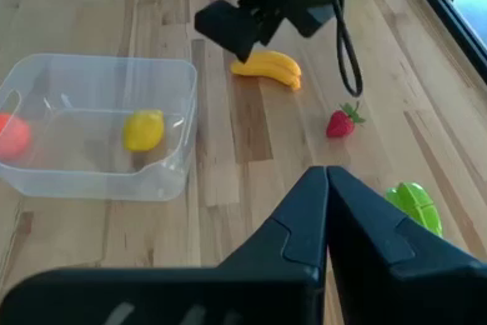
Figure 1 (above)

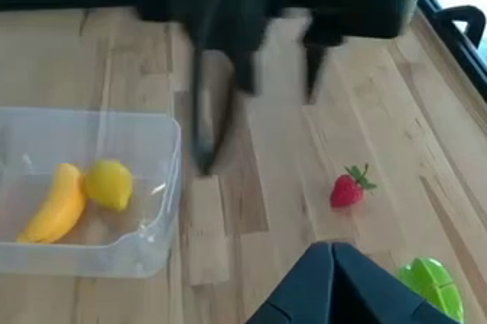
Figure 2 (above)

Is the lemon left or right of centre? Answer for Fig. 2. Left.
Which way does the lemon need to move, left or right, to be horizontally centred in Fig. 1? Right.
